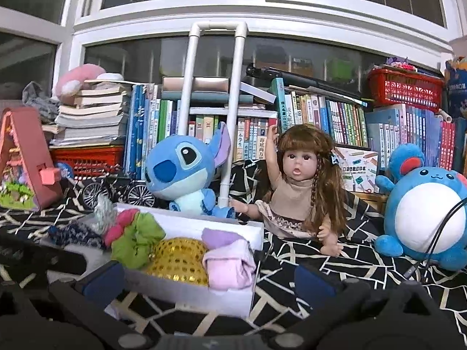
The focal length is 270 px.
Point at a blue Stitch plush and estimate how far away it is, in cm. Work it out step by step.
Pixel: (181, 164)
Edges: (186, 136), (191, 215)
Apparent size = √((191 − 186)² + (215 − 136)²) = 79 px
Physical size ≈ 15.3 cm
Depth = focal length × physical size / apparent size = 270 × 15.3 / 79 = 52.3 cm
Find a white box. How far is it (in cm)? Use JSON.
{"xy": [232, 302], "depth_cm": 27.4}
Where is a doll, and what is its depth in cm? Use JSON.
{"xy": [304, 207], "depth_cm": 49.4}
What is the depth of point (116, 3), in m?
0.81
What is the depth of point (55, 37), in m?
0.72
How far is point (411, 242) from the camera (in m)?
0.39
